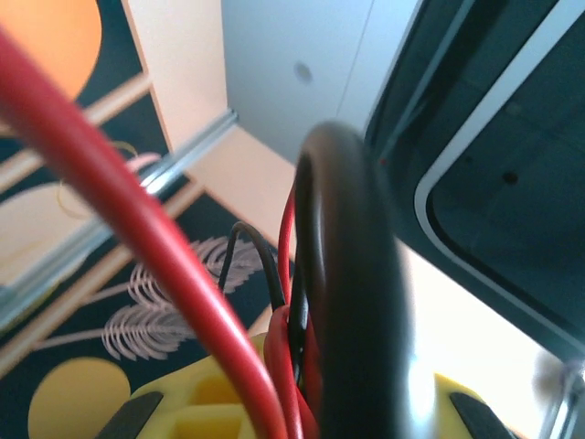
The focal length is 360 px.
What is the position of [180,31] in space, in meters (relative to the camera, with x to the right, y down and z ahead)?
(-0.205, -0.354, 0.668)

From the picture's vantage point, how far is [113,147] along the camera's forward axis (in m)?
0.72

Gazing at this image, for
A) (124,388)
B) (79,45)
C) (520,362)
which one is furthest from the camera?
(520,362)

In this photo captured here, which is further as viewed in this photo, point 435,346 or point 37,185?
point 435,346

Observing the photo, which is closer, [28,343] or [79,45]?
[79,45]

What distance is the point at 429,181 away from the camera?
2.10 meters

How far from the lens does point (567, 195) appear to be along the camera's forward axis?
187.8cm

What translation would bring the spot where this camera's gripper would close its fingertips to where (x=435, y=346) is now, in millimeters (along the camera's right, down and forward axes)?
(313, 236, 687)

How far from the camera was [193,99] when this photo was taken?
0.83m

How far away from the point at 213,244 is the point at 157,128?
28.6cm

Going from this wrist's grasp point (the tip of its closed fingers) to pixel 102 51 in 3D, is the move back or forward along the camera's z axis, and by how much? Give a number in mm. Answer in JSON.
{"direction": "forward", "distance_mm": 476}

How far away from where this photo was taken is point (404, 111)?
2056 mm

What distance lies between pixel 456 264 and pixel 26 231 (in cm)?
235.3

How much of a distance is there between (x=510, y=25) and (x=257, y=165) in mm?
1294

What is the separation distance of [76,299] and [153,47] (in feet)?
1.75

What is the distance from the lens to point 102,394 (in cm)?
69.1

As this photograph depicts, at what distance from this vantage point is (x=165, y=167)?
2.883 feet

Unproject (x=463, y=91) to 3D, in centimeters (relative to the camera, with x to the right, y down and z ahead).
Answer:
(85.0, -64.1, 176.2)

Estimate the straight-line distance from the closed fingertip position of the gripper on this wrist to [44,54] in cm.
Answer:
59.7

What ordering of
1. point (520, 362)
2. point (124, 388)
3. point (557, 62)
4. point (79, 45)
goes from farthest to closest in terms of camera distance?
point (557, 62) → point (520, 362) → point (124, 388) → point (79, 45)

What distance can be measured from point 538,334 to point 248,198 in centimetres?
219.3

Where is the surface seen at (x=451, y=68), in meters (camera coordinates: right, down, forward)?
(0.779, -0.745, 1.743)

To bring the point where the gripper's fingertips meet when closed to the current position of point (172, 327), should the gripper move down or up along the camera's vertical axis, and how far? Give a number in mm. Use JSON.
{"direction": "down", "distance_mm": 189}

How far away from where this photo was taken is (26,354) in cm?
70.4

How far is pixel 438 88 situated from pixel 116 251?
1.73m

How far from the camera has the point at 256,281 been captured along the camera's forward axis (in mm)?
815
